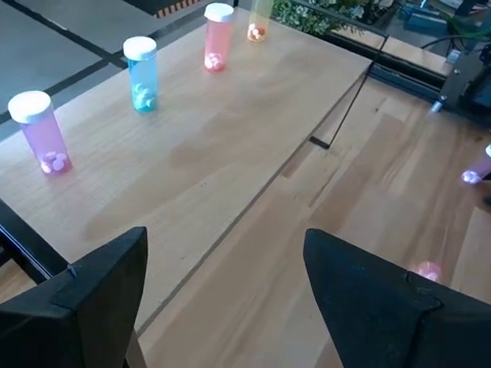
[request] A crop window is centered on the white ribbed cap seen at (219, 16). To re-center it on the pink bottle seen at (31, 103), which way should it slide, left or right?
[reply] left
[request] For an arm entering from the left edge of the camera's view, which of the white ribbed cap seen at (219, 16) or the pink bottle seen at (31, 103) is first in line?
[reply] the pink bottle
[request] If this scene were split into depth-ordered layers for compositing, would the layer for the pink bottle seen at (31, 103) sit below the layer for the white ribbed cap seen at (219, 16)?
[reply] no
